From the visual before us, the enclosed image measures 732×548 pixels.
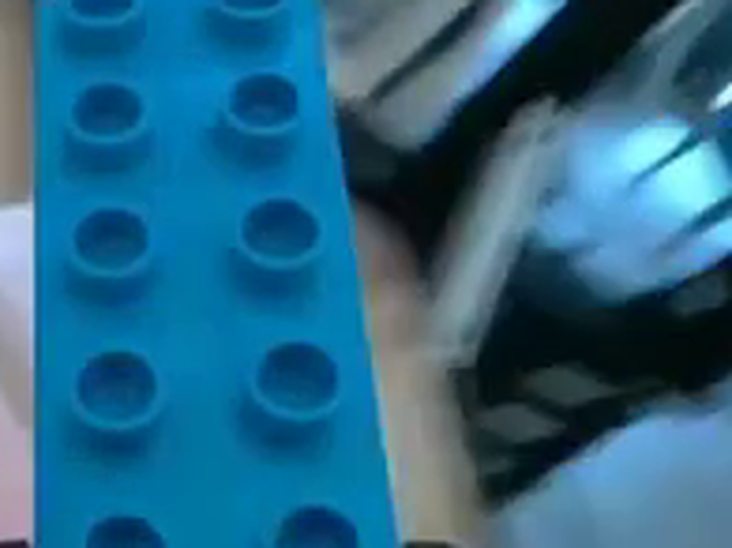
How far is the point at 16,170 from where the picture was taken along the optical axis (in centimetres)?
49.3

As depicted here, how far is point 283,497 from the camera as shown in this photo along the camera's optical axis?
0.105 meters

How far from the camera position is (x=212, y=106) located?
13.0 centimetres

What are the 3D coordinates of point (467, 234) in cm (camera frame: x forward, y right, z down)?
(68.8, 5.1, -2.0)

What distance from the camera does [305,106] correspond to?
0.128 m

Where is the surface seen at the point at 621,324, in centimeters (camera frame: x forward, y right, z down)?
(81.6, 15.6, 3.4)

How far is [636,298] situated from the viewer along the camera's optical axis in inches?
32.79

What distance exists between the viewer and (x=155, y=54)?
0.436 ft

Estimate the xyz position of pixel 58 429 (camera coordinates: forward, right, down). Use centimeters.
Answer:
(10.5, -2.7, 1.4)

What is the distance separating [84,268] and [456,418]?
0.519m

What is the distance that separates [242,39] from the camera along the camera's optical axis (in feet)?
0.443

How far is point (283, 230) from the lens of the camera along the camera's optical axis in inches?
4.79

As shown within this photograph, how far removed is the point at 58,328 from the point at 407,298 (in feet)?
1.851

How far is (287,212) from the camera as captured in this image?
0.398ft

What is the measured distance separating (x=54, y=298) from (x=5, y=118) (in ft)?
1.392

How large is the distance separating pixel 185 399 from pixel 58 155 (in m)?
0.031

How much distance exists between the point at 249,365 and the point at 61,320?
0.060ft
